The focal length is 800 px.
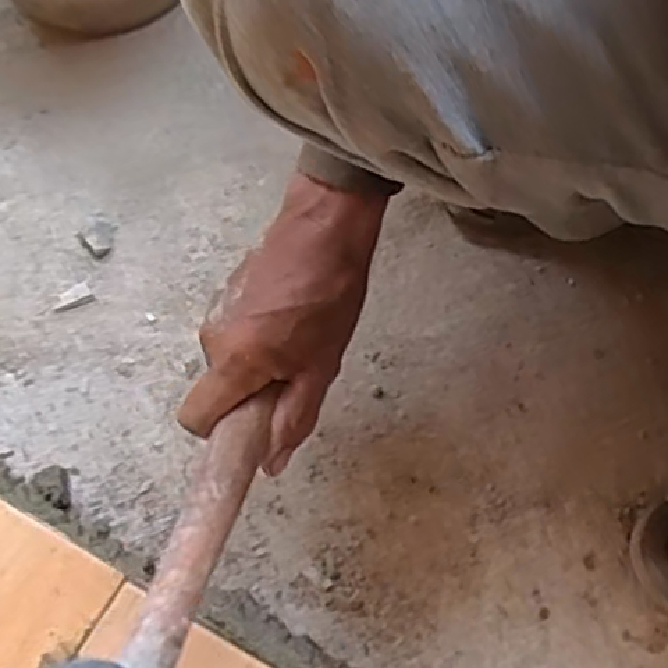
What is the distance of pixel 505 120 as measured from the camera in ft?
0.77

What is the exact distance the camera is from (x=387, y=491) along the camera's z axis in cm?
53.6

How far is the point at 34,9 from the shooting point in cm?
65.4

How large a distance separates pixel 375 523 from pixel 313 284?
0.18m

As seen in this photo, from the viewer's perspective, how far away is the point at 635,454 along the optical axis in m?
0.52

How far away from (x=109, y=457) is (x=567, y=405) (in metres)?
0.31

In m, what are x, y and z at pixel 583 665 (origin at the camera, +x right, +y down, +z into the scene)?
(0.157, 0.205, 0.485)

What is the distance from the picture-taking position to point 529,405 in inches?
21.24

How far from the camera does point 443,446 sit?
1.767ft

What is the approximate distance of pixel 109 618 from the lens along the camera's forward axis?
19.87 inches

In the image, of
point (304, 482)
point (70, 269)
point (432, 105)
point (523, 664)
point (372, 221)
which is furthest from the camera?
point (70, 269)

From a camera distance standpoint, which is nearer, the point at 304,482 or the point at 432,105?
the point at 432,105

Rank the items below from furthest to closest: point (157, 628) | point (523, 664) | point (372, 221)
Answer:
point (523, 664) → point (372, 221) → point (157, 628)

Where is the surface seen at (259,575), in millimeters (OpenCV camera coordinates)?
(-42, 152, 532)

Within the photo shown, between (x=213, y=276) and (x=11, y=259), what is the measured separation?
0.473ft

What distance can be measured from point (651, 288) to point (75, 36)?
0.49 metres

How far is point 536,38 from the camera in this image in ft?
0.72

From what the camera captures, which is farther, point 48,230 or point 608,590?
point 48,230

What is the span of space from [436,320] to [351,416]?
0.09 meters

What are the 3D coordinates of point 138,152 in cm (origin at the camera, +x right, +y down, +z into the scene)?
(-14.3, -14.1, 64.8)

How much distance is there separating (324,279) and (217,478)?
11.4 centimetres

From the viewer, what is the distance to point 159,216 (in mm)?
624

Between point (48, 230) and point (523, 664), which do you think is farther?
point (48, 230)
